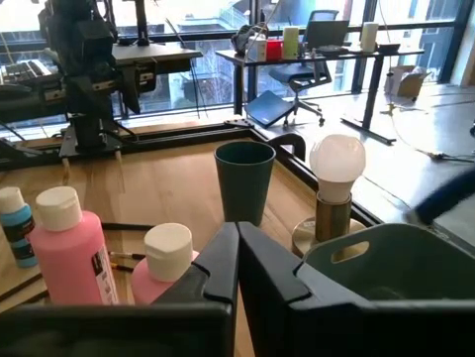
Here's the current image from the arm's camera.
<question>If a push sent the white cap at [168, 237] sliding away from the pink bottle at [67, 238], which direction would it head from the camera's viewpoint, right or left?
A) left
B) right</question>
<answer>B) right</answer>
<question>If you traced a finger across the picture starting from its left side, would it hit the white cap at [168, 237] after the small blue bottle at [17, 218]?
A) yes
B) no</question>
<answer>A) yes</answer>
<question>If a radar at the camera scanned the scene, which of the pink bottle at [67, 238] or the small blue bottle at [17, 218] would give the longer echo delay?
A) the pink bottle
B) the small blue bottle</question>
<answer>B) the small blue bottle</answer>
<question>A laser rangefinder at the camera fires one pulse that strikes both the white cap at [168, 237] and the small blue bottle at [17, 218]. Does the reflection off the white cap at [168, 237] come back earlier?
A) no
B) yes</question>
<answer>B) yes</answer>
